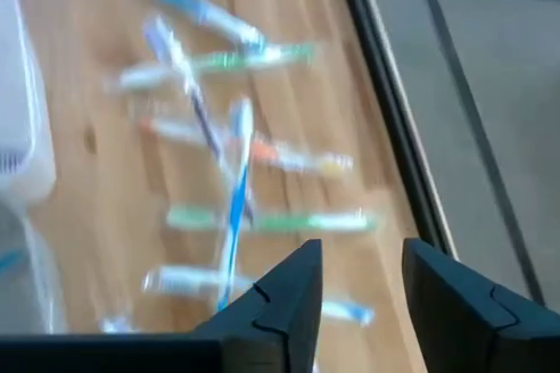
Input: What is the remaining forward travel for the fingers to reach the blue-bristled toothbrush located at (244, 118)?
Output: 21.8 cm.
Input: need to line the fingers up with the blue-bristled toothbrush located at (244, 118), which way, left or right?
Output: Left.
